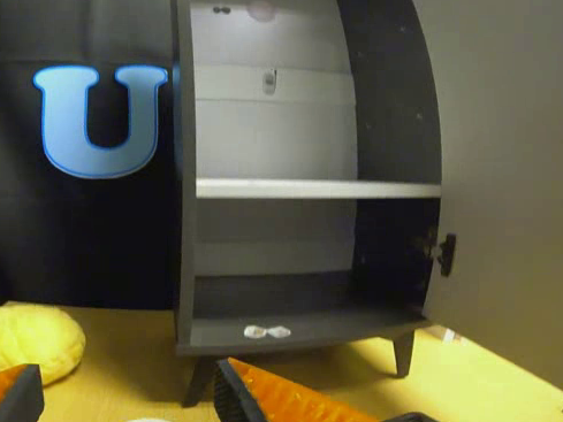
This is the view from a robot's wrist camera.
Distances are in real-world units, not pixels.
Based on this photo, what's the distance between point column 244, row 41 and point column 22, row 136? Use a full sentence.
The distance of point column 244, row 41 from point column 22, row 136 is about 55.0 cm.
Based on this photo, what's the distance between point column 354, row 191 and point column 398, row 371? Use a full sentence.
The distance of point column 354, row 191 from point column 398, row 371 is about 36.4 cm.
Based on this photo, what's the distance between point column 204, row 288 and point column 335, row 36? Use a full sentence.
The distance of point column 204, row 288 from point column 335, row 36 is about 64.2 cm.
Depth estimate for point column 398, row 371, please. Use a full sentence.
Point column 398, row 371 appears at a camera distance of 54.9 cm.
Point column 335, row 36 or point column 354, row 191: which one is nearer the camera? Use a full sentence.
Of point column 335, row 36 and point column 354, row 191, the camera is closer to point column 354, row 191.
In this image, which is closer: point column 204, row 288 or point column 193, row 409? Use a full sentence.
Of point column 204, row 288 and point column 193, row 409, the one in front from the camera's view is point column 193, row 409.
